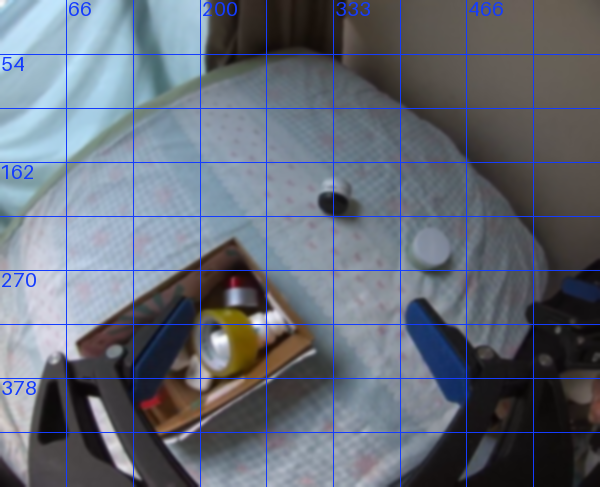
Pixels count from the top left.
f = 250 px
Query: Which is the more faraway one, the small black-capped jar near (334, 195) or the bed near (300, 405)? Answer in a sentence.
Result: The small black-capped jar is further.
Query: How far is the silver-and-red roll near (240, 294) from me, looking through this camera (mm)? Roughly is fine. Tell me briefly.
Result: Looks like 340 mm.
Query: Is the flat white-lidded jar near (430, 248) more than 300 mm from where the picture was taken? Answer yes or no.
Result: Yes.
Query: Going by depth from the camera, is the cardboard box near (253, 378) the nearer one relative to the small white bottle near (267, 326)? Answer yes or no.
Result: Yes.
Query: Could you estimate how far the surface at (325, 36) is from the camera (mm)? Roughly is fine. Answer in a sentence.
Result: The surface at (325, 36) sits about 669 mm away.
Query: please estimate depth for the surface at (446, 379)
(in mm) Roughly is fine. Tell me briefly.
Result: Roughly 73 mm from the viewpoint.
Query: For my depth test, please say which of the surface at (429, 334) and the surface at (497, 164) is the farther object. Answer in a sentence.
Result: The surface at (497, 164) is further.
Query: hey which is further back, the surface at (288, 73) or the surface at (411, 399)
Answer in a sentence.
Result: The farther one is the surface at (288, 73).
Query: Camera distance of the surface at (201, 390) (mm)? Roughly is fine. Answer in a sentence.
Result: The camera is 316 mm from the surface at (201, 390).
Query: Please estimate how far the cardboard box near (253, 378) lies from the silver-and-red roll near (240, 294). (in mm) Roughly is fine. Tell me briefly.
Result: Straight line: 119 mm.
